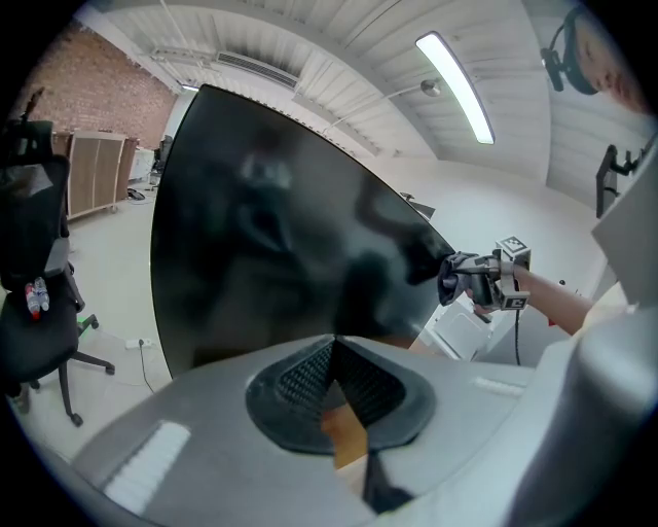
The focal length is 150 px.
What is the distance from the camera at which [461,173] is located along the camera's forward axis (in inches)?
66.17

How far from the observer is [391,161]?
2.91 meters

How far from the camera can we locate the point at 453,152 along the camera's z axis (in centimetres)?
173.6

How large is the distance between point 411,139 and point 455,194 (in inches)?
53.32

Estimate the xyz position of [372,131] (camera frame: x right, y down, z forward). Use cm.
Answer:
(85.7, -268.3, 258.6)

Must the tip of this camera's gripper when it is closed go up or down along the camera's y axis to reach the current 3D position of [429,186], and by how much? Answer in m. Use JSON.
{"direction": "up", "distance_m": 1.251}

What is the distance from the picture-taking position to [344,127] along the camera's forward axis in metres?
2.77

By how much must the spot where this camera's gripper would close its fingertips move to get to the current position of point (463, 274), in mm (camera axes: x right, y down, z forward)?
(279, -26, 168)

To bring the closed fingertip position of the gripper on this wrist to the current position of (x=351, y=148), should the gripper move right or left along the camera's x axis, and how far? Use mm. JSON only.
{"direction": "right", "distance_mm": 584}

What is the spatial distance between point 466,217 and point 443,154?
1222 millimetres

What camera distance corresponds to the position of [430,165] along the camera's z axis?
2.13 metres

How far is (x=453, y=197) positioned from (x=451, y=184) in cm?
22.7

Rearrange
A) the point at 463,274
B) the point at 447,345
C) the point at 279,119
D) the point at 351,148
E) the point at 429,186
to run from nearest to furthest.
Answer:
the point at 279,119 → the point at 463,274 → the point at 447,345 → the point at 429,186 → the point at 351,148

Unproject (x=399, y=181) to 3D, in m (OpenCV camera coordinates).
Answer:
(1.305, -1.530, 2.637)

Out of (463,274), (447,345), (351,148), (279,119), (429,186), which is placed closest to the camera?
(279,119)

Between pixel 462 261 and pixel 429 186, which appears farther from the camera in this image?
pixel 429 186

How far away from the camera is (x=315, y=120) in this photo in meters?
3.10

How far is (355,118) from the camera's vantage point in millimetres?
2406

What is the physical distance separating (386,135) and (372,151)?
76.3 cm

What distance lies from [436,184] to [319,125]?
3.29 m

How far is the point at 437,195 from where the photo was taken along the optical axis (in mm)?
1962

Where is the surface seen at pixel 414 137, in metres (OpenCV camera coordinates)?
(1.442, -2.141, 2.060)

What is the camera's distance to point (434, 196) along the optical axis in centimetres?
200.8

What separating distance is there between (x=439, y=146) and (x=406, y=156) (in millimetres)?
824

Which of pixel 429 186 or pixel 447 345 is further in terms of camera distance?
pixel 429 186

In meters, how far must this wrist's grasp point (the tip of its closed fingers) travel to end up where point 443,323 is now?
1.02
